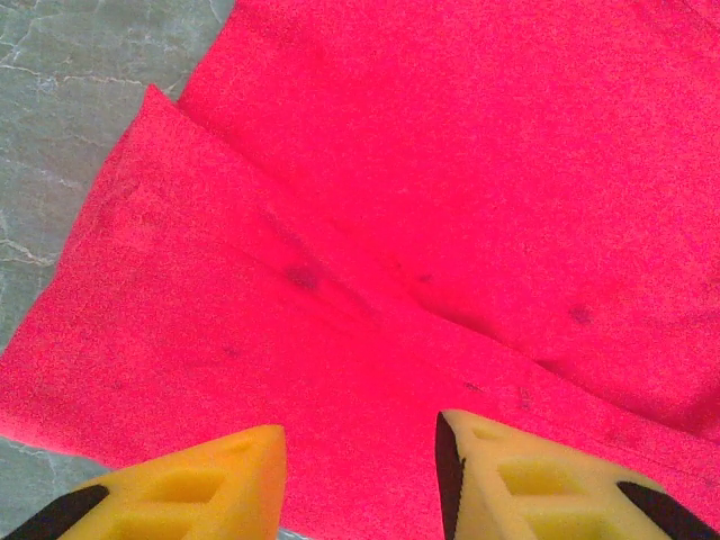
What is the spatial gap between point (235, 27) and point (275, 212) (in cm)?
7.6

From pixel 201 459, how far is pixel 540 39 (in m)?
0.22

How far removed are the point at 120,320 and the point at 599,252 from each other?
216mm

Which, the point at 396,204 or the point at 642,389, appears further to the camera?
the point at 642,389

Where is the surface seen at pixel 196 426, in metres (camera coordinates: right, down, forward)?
(-0.066, 0.065, 0.184)

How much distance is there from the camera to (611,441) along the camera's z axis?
0.22 m

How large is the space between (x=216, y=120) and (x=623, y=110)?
0.19 metres

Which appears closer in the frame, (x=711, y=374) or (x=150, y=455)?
(x=150, y=455)

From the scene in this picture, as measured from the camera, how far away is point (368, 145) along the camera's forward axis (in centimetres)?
19.0

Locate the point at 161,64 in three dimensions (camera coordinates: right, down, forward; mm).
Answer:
(-77, -82, 175)

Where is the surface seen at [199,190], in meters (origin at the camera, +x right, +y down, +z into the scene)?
(-0.063, -0.033, 0.179)

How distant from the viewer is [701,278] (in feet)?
0.73

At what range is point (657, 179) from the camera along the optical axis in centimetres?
21.4

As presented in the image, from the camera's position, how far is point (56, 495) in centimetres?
18.0

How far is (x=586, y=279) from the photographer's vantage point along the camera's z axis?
21.1 centimetres

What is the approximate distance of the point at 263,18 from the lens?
0.589 ft

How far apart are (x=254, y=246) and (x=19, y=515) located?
14.5 centimetres

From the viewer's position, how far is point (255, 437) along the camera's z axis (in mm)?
80

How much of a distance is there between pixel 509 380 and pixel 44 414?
0.20m

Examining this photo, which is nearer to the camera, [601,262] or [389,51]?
[389,51]

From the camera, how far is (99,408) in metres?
0.18
